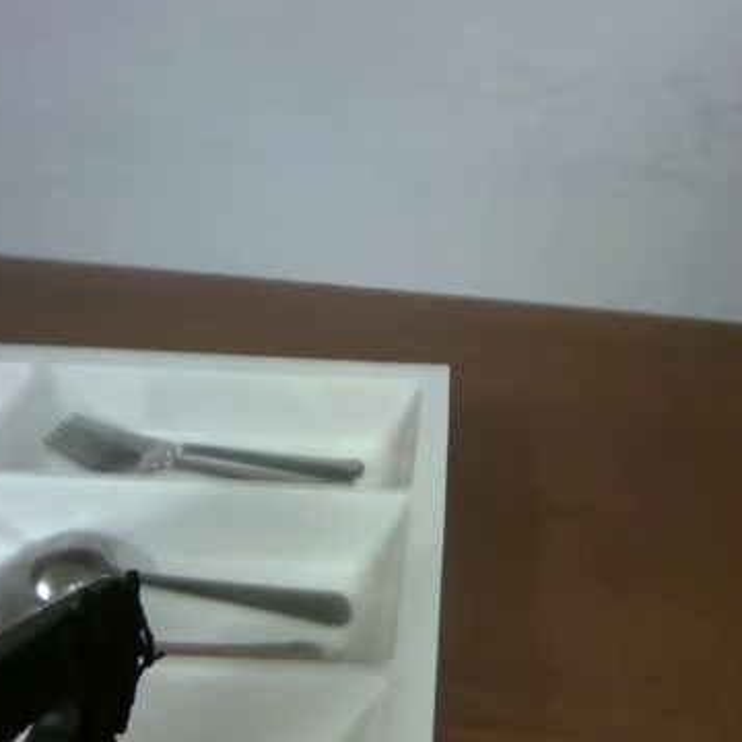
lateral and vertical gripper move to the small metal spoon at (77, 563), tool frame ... 203 mm to the left and 169 mm down
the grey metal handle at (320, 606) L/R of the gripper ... left
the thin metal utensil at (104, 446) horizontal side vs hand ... left
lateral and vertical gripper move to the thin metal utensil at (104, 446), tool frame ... 231 mm to the left and 153 mm down
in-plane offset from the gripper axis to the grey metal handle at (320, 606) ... 72 mm to the left and 183 mm down
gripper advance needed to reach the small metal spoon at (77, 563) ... 204 mm
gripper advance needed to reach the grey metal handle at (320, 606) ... 189 mm
